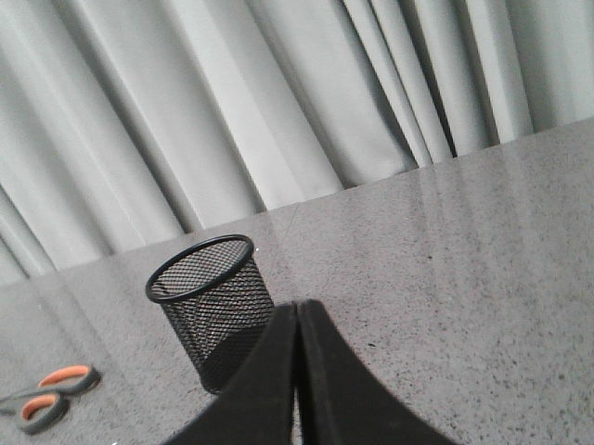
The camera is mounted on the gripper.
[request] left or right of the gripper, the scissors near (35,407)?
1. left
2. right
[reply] 1
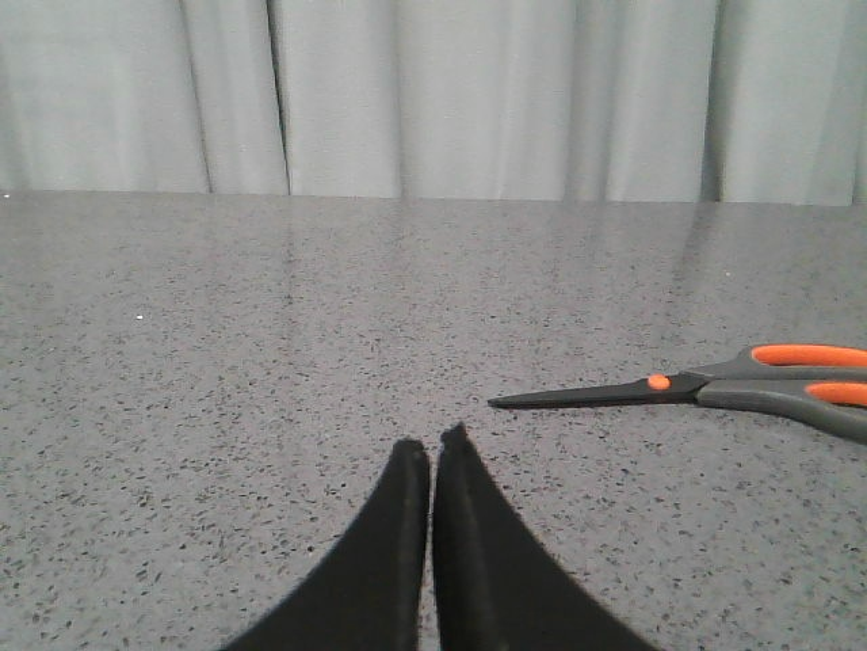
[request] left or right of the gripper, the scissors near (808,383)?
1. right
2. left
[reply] 1
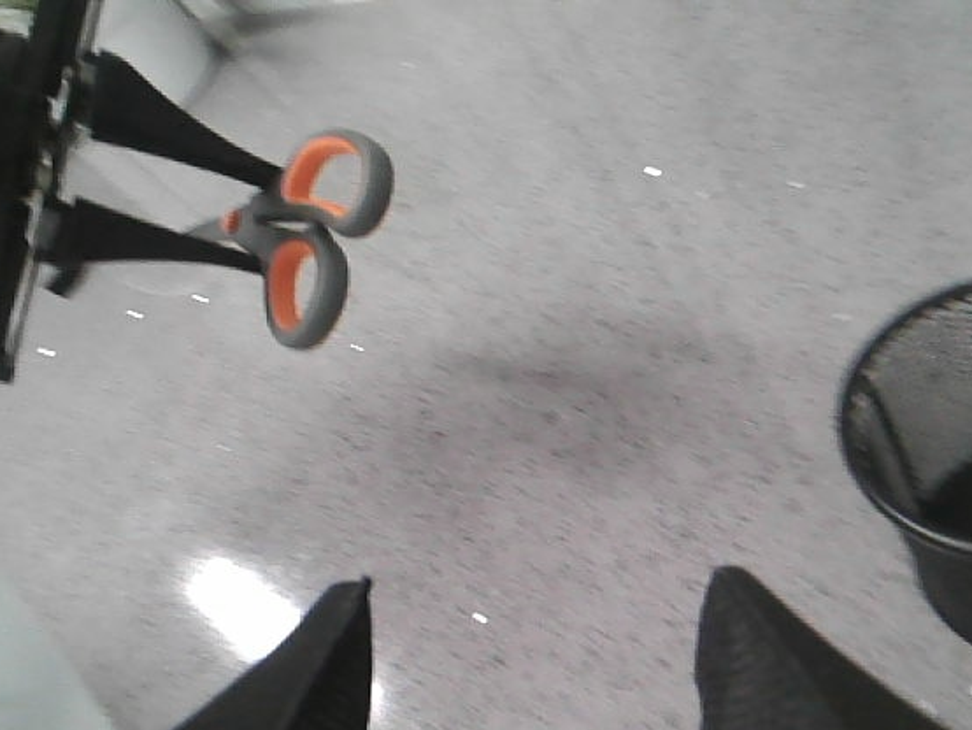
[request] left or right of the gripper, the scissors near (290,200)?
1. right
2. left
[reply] 2
